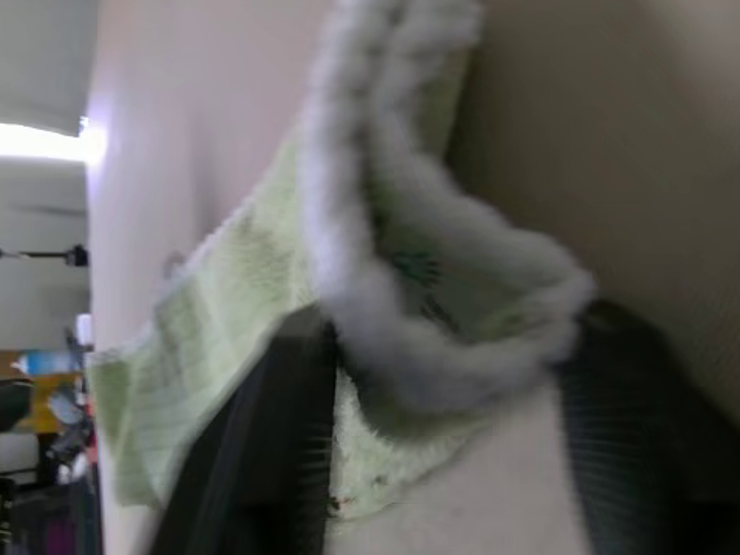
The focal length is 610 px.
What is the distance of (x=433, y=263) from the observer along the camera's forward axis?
0.087m

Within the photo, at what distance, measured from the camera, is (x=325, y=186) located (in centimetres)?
8.6

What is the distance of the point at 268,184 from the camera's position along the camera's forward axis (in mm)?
170

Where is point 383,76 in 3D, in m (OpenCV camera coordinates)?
(0.002, -0.031, 0.093)

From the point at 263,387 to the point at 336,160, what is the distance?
0.113ft

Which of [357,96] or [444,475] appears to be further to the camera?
[444,475]

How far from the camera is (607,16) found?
86 millimetres

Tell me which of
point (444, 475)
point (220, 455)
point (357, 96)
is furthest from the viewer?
point (444, 475)

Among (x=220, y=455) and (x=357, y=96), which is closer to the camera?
(x=220, y=455)

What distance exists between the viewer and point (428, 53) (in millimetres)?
94

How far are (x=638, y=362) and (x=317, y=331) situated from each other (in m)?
0.038

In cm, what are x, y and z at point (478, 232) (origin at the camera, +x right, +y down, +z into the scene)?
(1.5, -0.6, 8.3)

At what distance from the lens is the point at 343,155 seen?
0.088 m

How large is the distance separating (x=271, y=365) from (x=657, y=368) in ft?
0.145

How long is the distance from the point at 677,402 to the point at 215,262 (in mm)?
165

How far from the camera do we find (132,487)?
0.256 meters

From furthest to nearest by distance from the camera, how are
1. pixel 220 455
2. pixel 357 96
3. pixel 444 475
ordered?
pixel 444 475 → pixel 357 96 → pixel 220 455

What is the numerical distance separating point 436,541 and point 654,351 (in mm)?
76

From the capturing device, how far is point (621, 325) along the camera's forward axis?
0.231 feet

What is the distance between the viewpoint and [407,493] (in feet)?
0.436

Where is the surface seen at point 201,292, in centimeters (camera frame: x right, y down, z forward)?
(-5.9, 0.5, 21.5)

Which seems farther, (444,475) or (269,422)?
(444,475)
